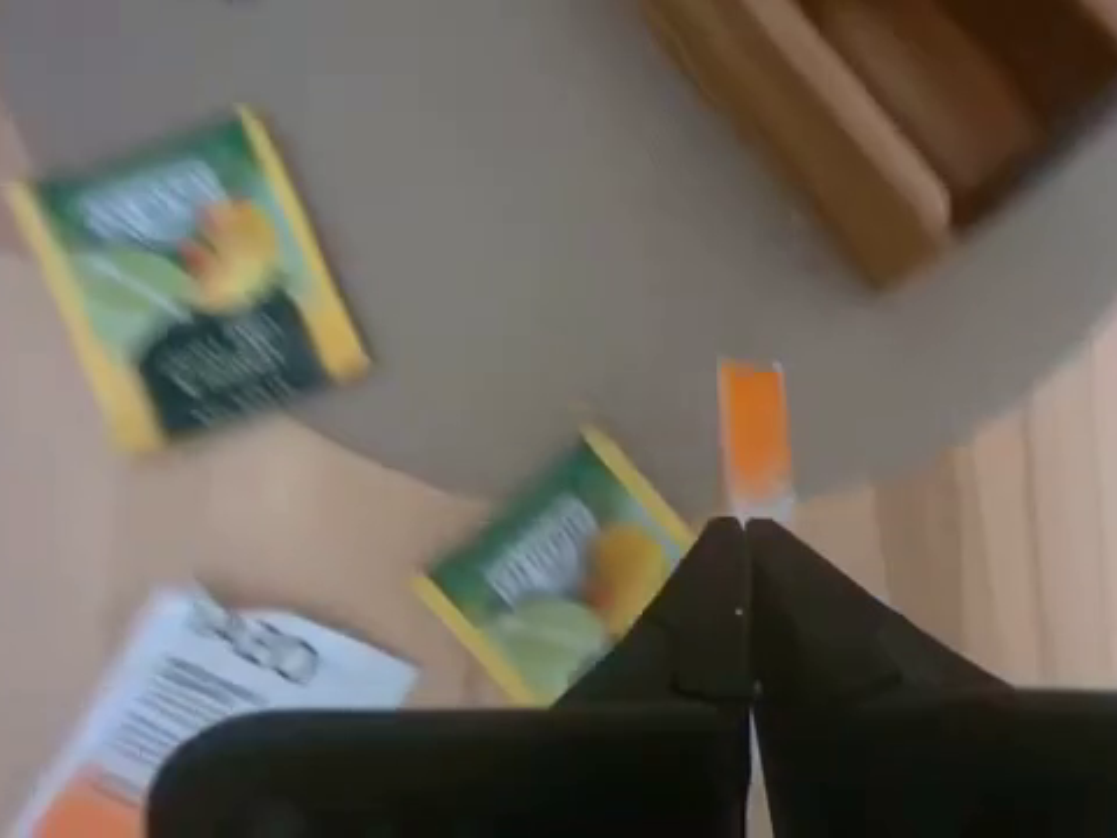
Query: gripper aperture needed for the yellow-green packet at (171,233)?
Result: The yellow-green packet at (171,233) measures 6.9 centimeters across.
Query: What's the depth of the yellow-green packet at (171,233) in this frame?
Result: From the viewpoint of this photo, the yellow-green packet at (171,233) is 19.6 centimeters away.
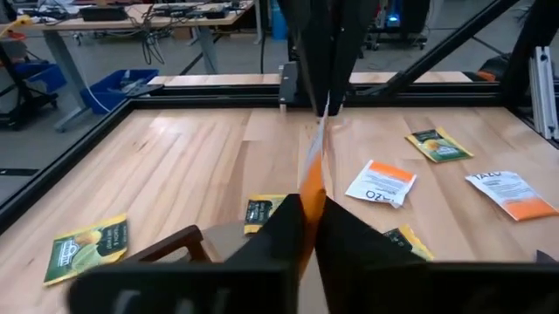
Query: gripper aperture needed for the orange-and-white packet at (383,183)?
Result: The orange-and-white packet at (383,183) measures 6.4 centimeters across.
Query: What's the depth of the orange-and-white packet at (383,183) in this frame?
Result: From the viewpoint of this photo, the orange-and-white packet at (383,183) is 36.8 centimeters away.
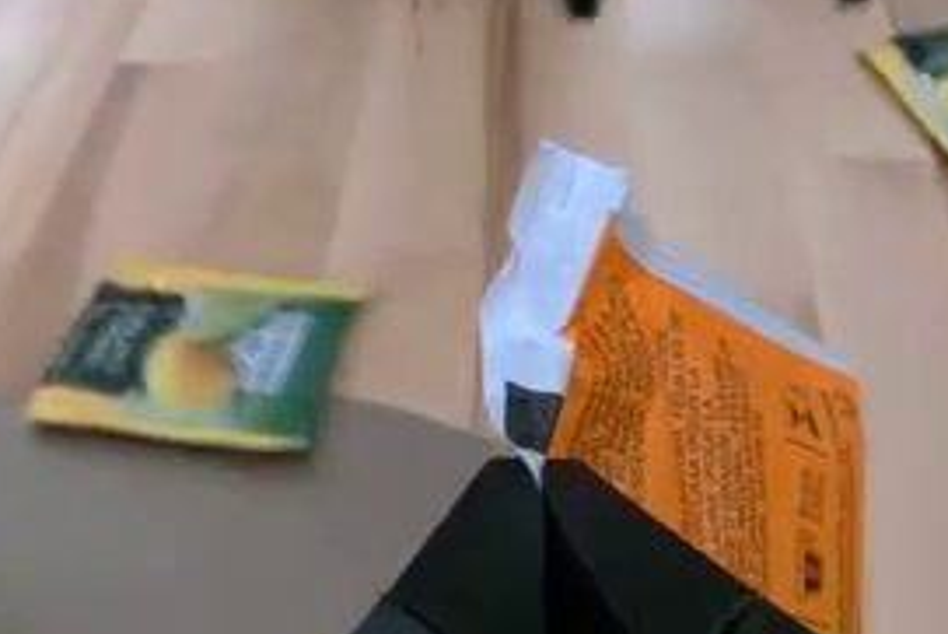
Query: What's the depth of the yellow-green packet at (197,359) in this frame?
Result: From the viewpoint of this photo, the yellow-green packet at (197,359) is 29.9 centimeters away.
